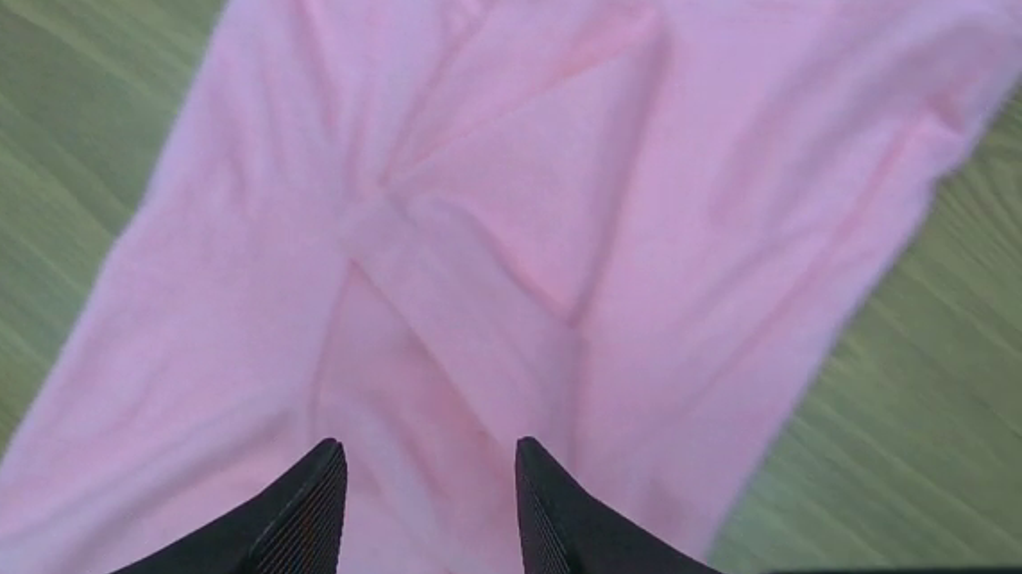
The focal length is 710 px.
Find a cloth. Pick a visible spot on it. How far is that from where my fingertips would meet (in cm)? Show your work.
Where the fingertips would meet: at (428, 454), depth ≈ 14.9 cm
Cloth: at (562, 186), depth ≈ 24.0 cm
Forward = object depth - fingertip depth = 24.0 - 14.9 = 9.1 cm
Right of the fingertips ≈ 4.3 cm
Down from the fingertips ≈ -7.9 cm
Total distance = sqrt(forward^2 + right^2 + down^2) = sqrt(9.1^2 + 4.3^2 + (-7.9)^2) = 12.8 cm
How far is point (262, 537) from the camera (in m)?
0.092
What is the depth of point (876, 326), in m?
0.231
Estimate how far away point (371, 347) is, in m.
0.250
